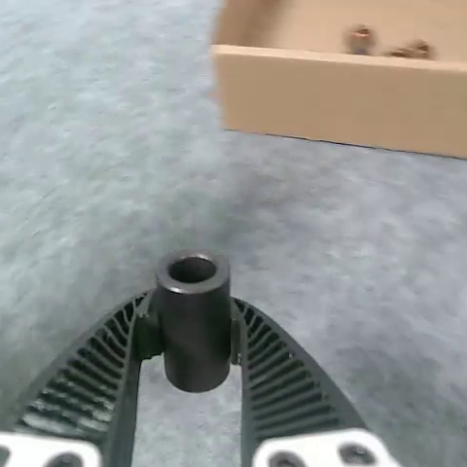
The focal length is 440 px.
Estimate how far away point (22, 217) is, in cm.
30.2
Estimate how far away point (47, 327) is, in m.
0.26
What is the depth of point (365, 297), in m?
0.25
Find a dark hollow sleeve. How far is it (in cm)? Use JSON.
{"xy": [194, 322], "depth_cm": 11.8}
